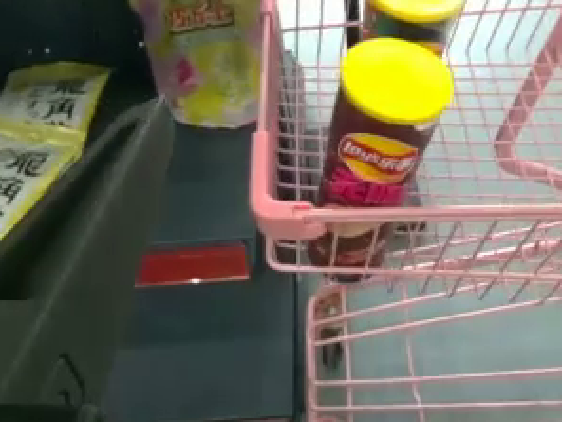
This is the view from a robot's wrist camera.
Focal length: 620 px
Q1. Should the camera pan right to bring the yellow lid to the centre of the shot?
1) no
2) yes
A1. 2

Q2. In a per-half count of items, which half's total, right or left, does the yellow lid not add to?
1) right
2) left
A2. 2

